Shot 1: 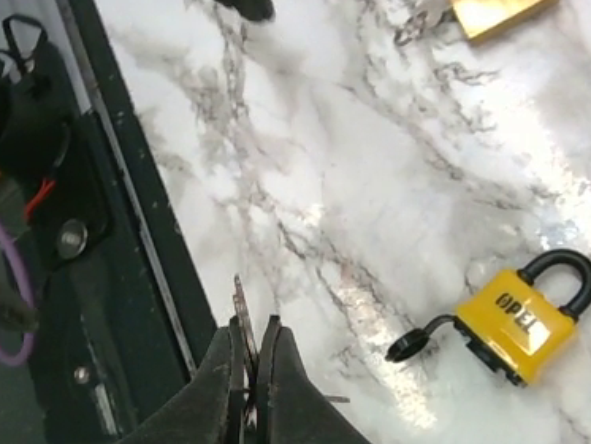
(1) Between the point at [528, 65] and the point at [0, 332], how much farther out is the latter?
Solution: 0.14 meters farther.
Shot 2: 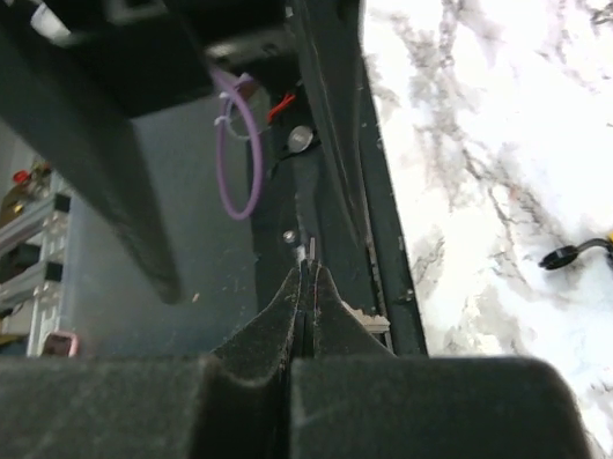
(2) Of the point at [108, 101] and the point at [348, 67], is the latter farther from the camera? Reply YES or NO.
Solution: NO.
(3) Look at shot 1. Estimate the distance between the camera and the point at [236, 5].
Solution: It's about 0.15 meters away.
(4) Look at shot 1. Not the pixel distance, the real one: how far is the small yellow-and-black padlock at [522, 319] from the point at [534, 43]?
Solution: The distance is about 0.15 meters.
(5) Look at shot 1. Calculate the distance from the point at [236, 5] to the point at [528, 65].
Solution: approx 0.24 meters
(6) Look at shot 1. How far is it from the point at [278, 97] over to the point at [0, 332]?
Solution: The distance is about 0.28 meters.
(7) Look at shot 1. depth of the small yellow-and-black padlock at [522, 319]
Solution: About 0.28 meters from the camera.
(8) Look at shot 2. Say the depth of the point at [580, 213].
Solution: Roughly 0.29 meters.
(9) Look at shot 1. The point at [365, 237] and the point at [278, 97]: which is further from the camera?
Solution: The farther one is the point at [278, 97].
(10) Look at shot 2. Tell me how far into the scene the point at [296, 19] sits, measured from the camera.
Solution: Looks like 0.12 meters.
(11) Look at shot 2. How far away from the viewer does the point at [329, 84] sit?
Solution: The camera is 0.13 meters from the point at [329, 84].
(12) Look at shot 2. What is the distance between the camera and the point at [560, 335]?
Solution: 0.28 meters from the camera.
